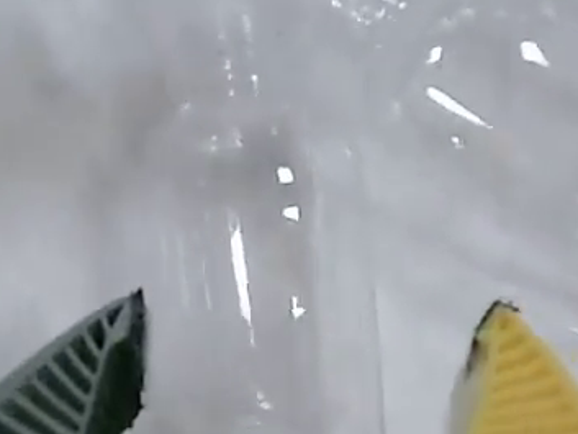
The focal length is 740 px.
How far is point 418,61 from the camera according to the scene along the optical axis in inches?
6.53

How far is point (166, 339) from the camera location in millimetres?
179

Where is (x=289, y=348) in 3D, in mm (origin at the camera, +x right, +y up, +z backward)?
(0, -32, -182)

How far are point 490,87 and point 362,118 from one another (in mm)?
28

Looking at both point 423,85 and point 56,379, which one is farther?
point 423,85

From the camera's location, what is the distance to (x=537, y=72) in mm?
169

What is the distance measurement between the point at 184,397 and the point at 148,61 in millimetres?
83

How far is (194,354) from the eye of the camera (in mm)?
181

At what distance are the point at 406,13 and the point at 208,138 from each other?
0.166 ft

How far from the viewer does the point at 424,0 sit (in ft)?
0.534

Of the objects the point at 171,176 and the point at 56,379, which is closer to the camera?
the point at 56,379

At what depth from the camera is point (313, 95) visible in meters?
0.166

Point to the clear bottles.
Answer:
[246, 272]

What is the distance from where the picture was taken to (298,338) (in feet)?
0.596

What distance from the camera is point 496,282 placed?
181 mm

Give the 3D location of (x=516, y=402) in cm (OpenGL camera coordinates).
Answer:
(3.1, -2.5, -10.5)

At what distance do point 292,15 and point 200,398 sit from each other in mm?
95
